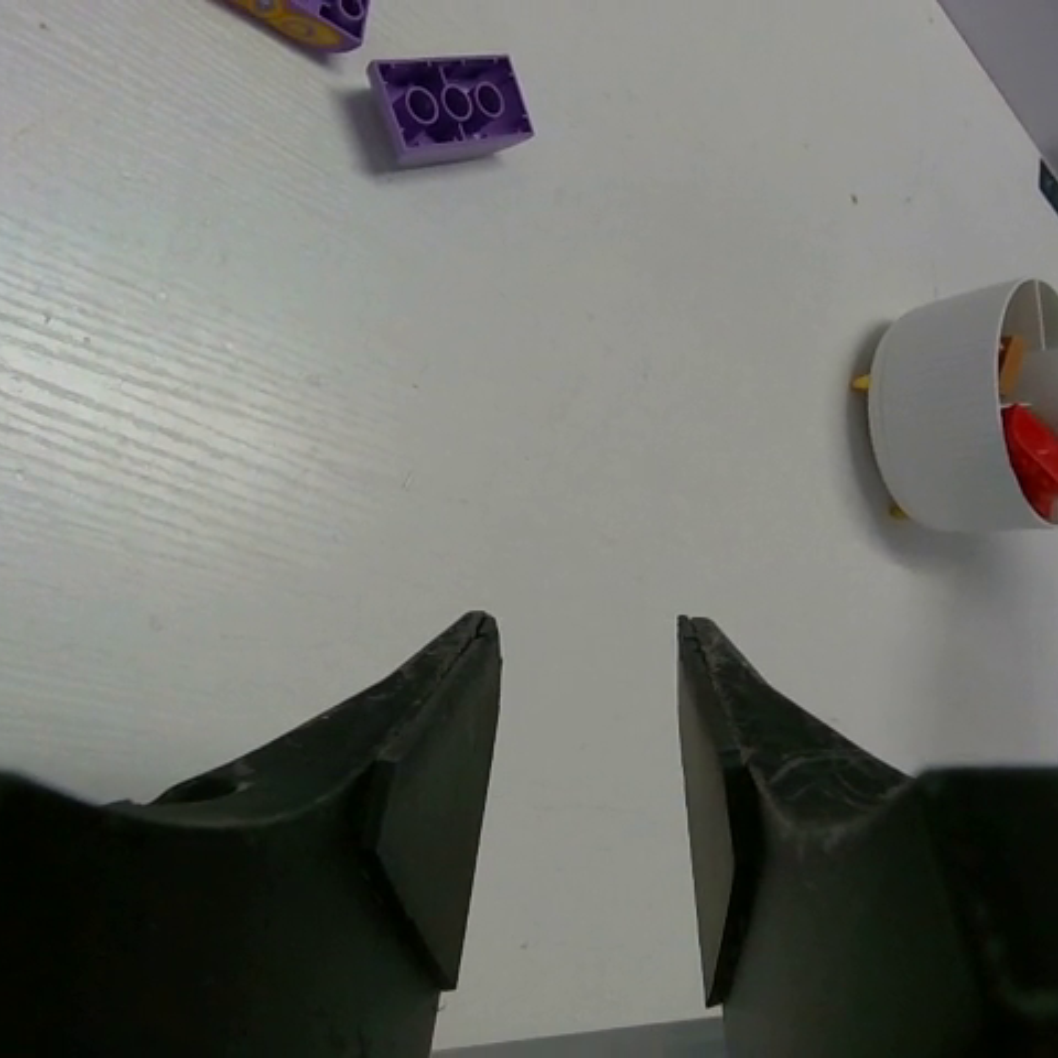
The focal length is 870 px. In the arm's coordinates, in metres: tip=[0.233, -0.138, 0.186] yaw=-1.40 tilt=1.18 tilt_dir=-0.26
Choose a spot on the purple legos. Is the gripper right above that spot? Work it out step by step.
Purple legos: at (452, 106)
Where the gripper would land: (210, 634)
Error right in the image ≈ 0.069 m
Error up in the image ≈ 0.199 m
Image right, in the arm's axes = (cos(yaw), sin(yaw)) = (cos(-1.40), sin(-1.40)) = (0.170, -0.985)
Image up, in the arm's axes = (-sin(yaw), cos(yaw)) = (0.985, 0.170)
Move = error right * image right + error up * image up = 0.069 * (0.170, -0.985) + 0.199 * (0.985, 0.170) = (0.208, -0.034) m
Goal = tip + move = (0.233, -0.138) + (0.208, -0.034) = (0.441, -0.172) m
Distance to move = sqrt(0.208^2 + (-0.034)^2) = 0.211 m
Lined up (within 0.02 m)? 0.211 >= 0.02, so no
